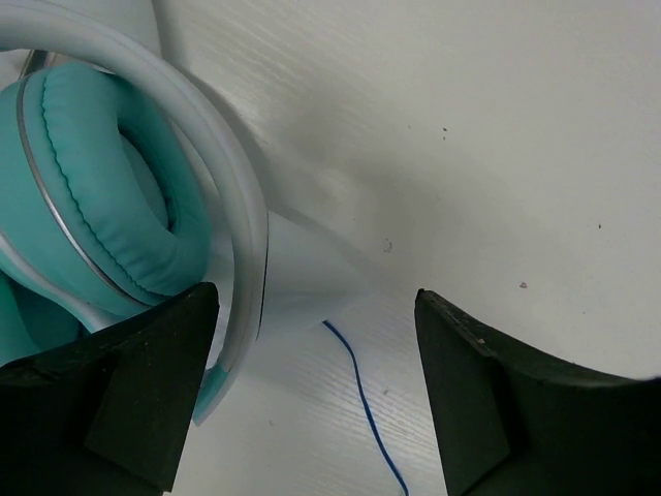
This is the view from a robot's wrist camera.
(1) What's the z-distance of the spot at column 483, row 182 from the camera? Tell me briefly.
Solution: Looks like 20.1 centimetres.
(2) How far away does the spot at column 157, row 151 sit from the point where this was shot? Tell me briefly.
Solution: Approximately 15.5 centimetres.
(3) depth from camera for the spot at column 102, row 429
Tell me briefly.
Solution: I'd say 7.7 centimetres.
